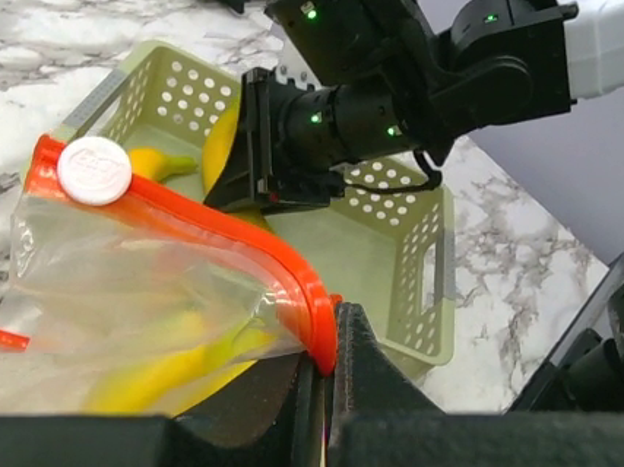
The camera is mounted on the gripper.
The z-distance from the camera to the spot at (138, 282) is 13.6 centimetres.
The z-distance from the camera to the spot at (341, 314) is 13.0 centimetres.
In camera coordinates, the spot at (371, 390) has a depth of 8.6 centimetres.
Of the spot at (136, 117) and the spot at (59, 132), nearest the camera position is the spot at (59, 132).
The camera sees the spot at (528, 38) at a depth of 29.6 centimetres.
